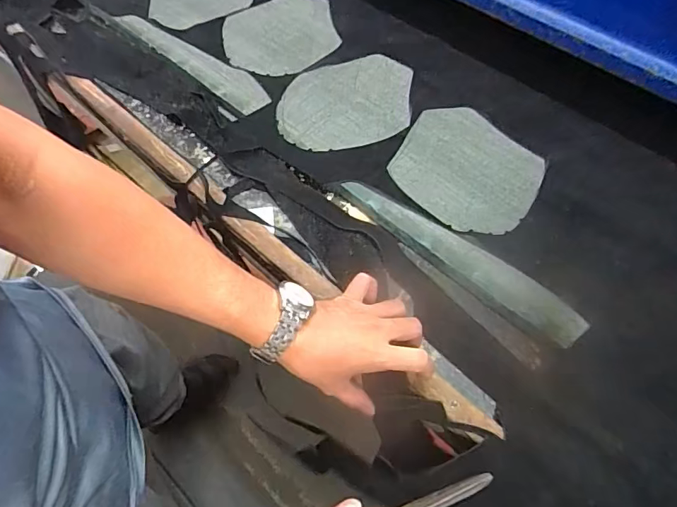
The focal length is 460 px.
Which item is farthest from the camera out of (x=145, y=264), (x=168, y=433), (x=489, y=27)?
(x=168, y=433)

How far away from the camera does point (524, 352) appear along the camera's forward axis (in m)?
0.510

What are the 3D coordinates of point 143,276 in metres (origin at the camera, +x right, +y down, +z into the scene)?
(-0.144, 0.017, 0.343)

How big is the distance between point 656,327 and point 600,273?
7.8cm

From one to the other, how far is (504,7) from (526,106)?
0.462 ft

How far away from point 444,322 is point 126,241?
35.6 cm

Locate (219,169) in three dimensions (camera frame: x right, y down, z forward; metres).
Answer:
(-0.164, -0.116, 0.635)

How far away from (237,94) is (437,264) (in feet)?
1.285

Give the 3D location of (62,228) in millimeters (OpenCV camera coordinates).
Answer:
(-182, -17, 305)

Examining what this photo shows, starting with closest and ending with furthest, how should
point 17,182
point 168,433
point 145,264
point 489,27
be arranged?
1. point 17,182
2. point 145,264
3. point 489,27
4. point 168,433

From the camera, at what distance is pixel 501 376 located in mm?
503

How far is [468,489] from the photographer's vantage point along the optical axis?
15.23 inches

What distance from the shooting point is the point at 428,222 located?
22.81 inches

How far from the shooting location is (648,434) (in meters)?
0.450

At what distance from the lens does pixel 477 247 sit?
55.7 centimetres

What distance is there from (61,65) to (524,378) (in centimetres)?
80.7

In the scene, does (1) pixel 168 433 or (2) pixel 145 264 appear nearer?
(2) pixel 145 264

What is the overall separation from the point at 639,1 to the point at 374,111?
13.86 inches

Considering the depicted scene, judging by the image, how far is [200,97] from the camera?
27.41 inches

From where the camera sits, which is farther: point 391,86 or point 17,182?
point 391,86

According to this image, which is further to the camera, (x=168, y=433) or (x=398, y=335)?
(x=168, y=433)

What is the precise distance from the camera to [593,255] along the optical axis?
21.76 inches

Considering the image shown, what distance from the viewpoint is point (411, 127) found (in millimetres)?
662
